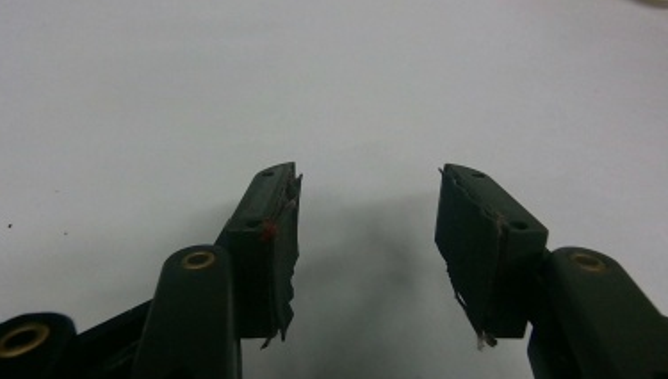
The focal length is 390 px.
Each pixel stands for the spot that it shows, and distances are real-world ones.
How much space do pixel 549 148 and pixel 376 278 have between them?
0.088 metres

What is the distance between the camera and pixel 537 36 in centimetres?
18.7

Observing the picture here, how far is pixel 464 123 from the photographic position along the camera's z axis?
152 mm

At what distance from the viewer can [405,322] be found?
0.361 feet

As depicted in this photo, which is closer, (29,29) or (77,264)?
(77,264)

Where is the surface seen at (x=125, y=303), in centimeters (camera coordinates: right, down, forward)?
(-5.9, 3.2, 10.8)

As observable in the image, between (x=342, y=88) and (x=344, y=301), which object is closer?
(x=344, y=301)

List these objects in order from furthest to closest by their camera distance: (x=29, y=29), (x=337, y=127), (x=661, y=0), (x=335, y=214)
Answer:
(x=661, y=0) > (x=29, y=29) > (x=337, y=127) > (x=335, y=214)

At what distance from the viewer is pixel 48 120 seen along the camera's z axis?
0.142 m

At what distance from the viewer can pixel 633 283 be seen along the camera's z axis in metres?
0.062

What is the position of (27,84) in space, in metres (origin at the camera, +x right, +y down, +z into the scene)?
(-0.122, -0.042, 0.151)

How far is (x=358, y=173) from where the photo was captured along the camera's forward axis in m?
0.137

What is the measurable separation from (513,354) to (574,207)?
59 millimetres

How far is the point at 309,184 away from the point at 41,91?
0.113 meters

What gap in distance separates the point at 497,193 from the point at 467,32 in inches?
5.11

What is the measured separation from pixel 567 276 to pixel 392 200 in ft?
0.234

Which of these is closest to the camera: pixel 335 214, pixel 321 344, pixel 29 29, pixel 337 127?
pixel 321 344

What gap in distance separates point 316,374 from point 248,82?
0.370 ft

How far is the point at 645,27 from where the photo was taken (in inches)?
7.74

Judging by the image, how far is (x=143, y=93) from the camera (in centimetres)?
15.2

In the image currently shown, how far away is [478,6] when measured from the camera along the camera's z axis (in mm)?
198

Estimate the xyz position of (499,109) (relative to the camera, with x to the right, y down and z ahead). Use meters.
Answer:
(0.068, -0.033, 0.158)

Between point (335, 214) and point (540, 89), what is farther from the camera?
point (540, 89)
